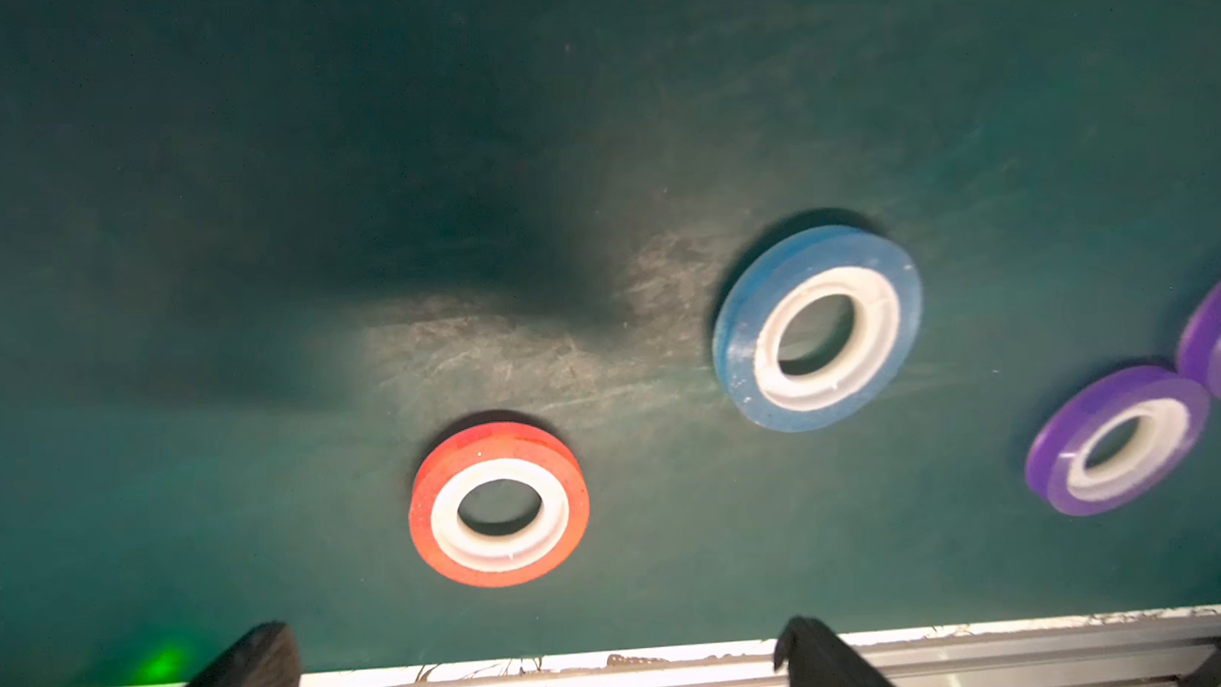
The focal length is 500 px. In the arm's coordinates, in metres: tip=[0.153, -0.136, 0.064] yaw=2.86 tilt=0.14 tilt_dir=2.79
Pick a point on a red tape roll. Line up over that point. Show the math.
Red tape roll: at (489, 451)
Spot straight below the gripper: (519, 441)
Gap right in the image ≈ -0.009 m
Gap up in the image ≈ -0.002 m
Image right, in the arm's axes = (cos(yaw), sin(yaw)) = (cos(2.86), sin(2.86)) = (-0.961, 0.278)
Image up, in the arm's axes = (-sin(yaw), cos(yaw)) = (-0.278, -0.961)
Move = gap right × image right + gap up × image up = -0.009 × (-0.961, 0.278) + (-0.002) × (-0.278, -0.961) = (0.009, -0.001) m
Target = tip + move = (0.153, -0.136) + (0.009, -0.001) = (0.162, -0.137) m
Length of the move = √(0.009² + (-0.001)²) = 0.009 m
Lined up already (within 0.02 m)? 0.009 < 0.02, so yes
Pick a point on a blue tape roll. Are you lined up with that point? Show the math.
Blue tape roll: at (831, 260)
Spot straight below the gripper: (519, 441)
Gap right in the image ≈ 0.079 m
Gap up in the image ≈ 0.047 m
Image right, in the arm's axes = (cos(yaw), sin(yaw)) = (cos(2.86), sin(2.86)) = (-0.961, 0.278)
Image up, in the arm's axes = (-sin(yaw), cos(yaw)) = (-0.278, -0.961)
Move = gap right × image right + gap up × image up = 0.079 × (-0.961, 0.278) + 0.047 × (-0.278, -0.961) = (-0.089, -0.023) m
Target = tip + move = (0.153, -0.136) + (-0.089, -0.023) = (0.064, -0.159) m
Length of the move = √((-0.089)² + (-0.023)²) = 0.092 m
Lined up (within 0.02 m)? 0.092 ≥ 0.02, so no
